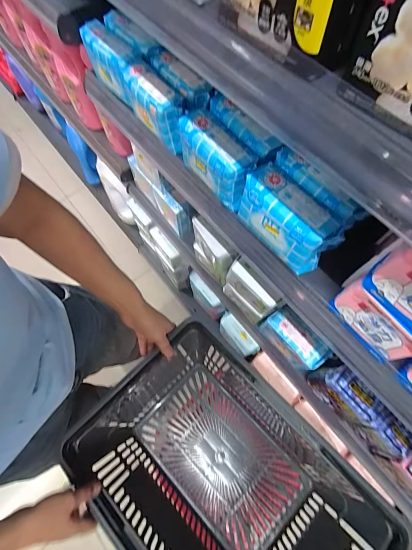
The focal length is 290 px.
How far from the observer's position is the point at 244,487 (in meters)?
0.632

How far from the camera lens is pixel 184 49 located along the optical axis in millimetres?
285

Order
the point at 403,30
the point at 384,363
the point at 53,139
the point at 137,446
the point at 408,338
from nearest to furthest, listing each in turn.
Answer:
1. the point at 403,30
2. the point at 408,338
3. the point at 384,363
4. the point at 137,446
5. the point at 53,139

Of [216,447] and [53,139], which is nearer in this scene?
[216,447]

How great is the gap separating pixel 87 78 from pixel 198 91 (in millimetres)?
286

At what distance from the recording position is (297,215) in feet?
1.121

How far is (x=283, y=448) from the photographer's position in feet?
2.064

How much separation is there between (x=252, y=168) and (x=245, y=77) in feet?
0.430

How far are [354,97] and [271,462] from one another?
2.321 ft

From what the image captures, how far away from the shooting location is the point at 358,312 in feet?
1.115

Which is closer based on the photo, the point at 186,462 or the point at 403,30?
the point at 403,30

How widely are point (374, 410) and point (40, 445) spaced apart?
22.52 inches

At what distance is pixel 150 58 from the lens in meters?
0.450

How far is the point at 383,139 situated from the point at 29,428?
0.497 m

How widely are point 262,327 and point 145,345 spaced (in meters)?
0.284

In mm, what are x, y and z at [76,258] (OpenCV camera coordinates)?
(-170, -22, 375)

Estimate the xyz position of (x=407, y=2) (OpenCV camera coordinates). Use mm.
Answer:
(104, -140, 148)

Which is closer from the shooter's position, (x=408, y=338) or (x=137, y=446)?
(x=408, y=338)

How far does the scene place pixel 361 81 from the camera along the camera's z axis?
0.620ft

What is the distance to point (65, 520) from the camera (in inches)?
14.54

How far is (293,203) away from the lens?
13.70 inches

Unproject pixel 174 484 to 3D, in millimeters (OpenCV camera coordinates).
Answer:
(-68, 456, 623)

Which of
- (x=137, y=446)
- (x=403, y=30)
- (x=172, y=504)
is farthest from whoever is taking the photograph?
(x=137, y=446)
